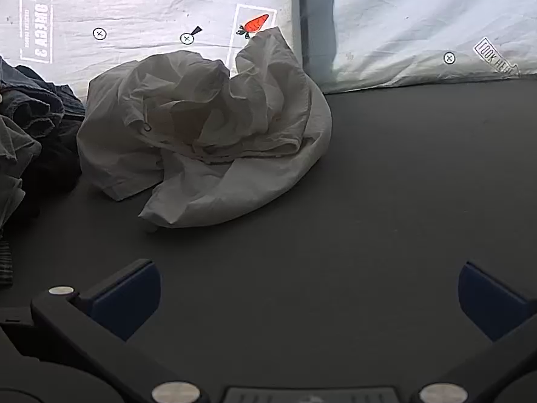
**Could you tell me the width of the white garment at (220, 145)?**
Close to 418 millimetres.

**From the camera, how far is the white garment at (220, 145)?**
Close to 695 millimetres.

